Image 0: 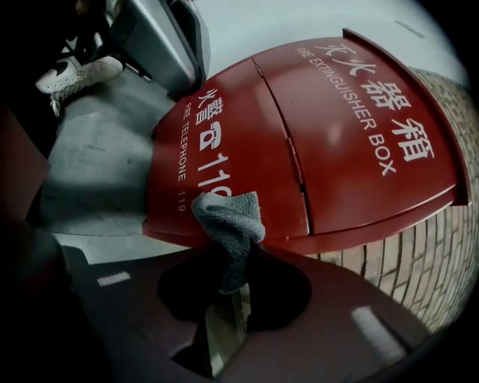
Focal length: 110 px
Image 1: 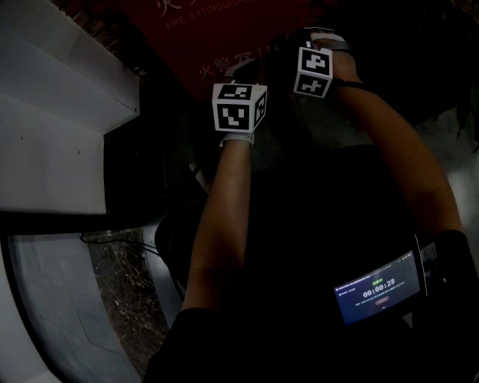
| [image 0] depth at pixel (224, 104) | 151 mm. |
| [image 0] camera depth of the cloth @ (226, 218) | 98 mm. |
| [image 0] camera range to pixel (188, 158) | 168 mm. |
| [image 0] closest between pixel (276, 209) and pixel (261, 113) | Pixel (276, 209). |
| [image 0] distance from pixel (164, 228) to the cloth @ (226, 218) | 144 mm. |
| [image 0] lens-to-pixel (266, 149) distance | 108 mm. |
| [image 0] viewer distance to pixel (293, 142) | 96 mm. |
